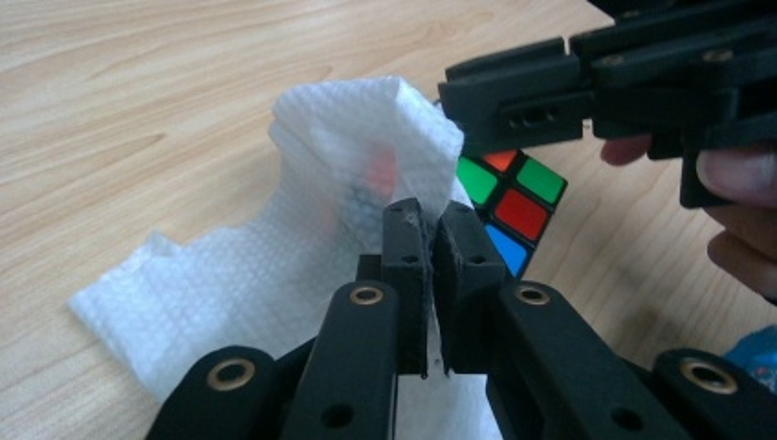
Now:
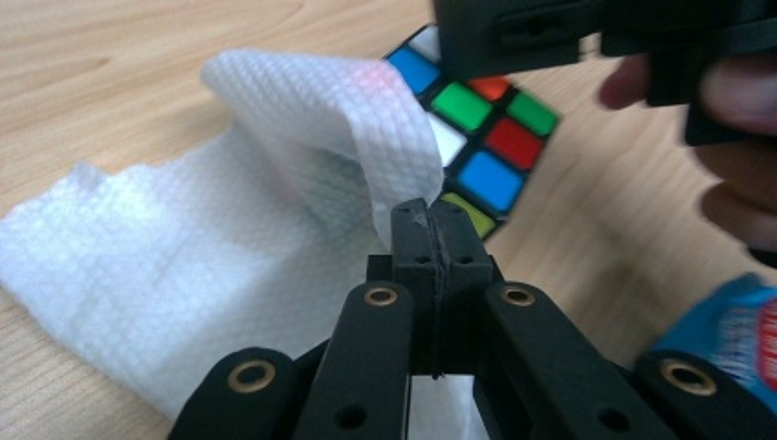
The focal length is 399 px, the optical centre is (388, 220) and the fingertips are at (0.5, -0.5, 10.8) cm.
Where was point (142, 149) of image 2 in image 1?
[194, 217]
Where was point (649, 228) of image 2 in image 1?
[670, 275]
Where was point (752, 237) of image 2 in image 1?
[766, 288]
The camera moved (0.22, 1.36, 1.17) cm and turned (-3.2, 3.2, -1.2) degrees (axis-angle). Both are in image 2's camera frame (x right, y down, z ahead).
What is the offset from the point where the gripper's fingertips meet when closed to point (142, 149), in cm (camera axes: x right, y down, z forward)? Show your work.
Match in image 1: (194, 217)
Lens distortion: small
Corrected for the turn = (194, 217) rotated by (3.2, -3.2, 1.2) degrees = (166, 190)
Disparity in y = 190 − 149 = 41 px
Pixels from centre = 190 − 220 = -30 px
Depth = (focal length × move down − pixels from centre × move ahead) ÷ disparity = (399 × 1.36 − (-30) × 1.17) ÷ 41 = (542.64 − (-35.1)) ÷ 41 = 577.74 ÷ 41 = 14.1 cm
Right of the camera = (x − centre x) × depth ÷ focal length = (142 − 388) × 14.1 ÷ 399 = -8.7 cm
Down from the camera = (y − centre y) × depth ÷ focal length = (149 − 220) × 14.1 ÷ 399 = -2.5 cm
From the fingertips = (right, down, depth) − fingertips = (-8.7, -2.5, 14.1) − (0.5, -0.5, 10.8) = (-9.2, -2.0, 3.3) cm
Between the fingers? no
